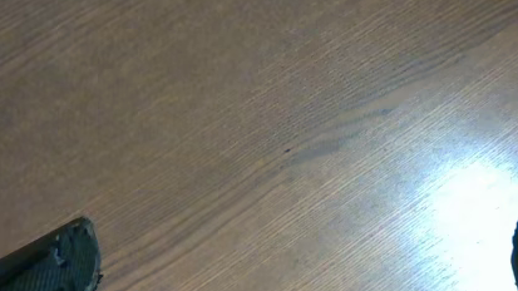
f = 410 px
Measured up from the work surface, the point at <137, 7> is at 0.0 centimetres.
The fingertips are 21.3 centimetres off the work surface.
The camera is 30.8 centimetres above the work surface.
